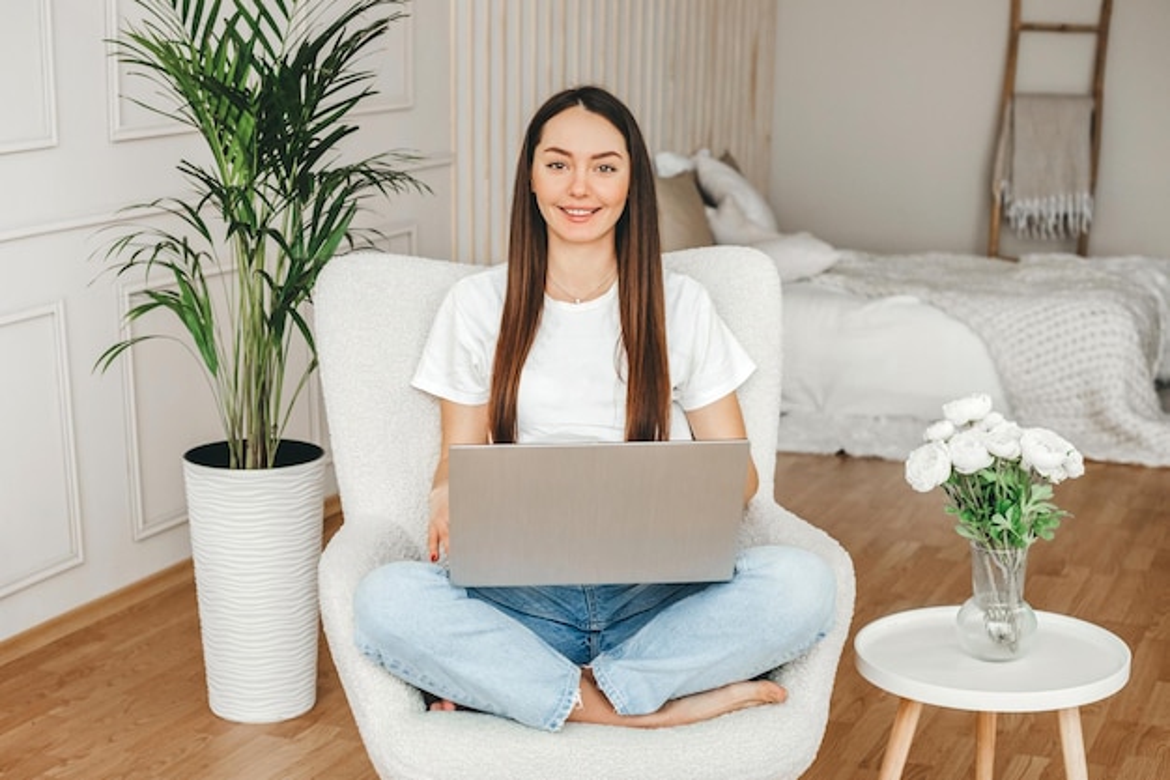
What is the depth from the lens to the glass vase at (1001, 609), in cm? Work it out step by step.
Edge pixels: (996, 549), (996, 661)
Real size across the line of sight ≈ 13.7 cm
Size in the image = 661 − 549 = 112 px
Focal length ≈ 1670 px
Distance = focal length × real size / size in the image = 1670 × 13.7 / 112 = 204.3 cm
